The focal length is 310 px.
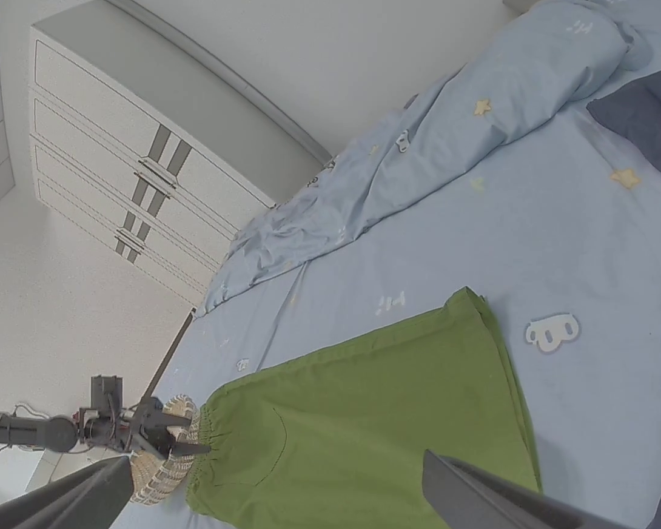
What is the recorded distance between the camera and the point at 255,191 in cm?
144.0

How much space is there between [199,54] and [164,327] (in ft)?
9.71

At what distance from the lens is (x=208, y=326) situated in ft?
3.70

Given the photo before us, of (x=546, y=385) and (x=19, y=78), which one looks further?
(x=19, y=78)

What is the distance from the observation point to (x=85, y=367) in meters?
2.64

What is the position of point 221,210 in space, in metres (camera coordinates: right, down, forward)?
(-0.569, -0.294, 1.593)

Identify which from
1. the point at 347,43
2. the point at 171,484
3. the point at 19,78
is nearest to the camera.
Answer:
the point at 171,484

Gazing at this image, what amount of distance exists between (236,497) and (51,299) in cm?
372.4

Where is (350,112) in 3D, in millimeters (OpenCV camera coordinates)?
(122, -779, 1574)

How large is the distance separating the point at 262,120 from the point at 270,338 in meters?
1.38

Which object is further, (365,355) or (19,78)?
(19,78)

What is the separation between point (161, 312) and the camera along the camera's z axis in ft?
11.00

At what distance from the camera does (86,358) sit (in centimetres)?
267.5

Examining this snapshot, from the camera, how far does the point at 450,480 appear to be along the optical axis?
0.07m

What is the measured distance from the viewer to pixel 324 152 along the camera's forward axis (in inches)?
69.94

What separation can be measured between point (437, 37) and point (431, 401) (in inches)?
57.89

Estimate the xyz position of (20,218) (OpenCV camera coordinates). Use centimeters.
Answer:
(-360.3, -68.7, 262.1)

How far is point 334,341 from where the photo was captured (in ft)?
1.61

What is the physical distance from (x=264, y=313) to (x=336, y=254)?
0.25 m

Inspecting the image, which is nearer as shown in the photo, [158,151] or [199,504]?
[199,504]

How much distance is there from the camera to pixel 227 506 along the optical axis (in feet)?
1.05

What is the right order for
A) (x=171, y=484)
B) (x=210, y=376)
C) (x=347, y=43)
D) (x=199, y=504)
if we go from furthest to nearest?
(x=347, y=43)
(x=210, y=376)
(x=171, y=484)
(x=199, y=504)

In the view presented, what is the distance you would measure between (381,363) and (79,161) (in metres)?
2.07
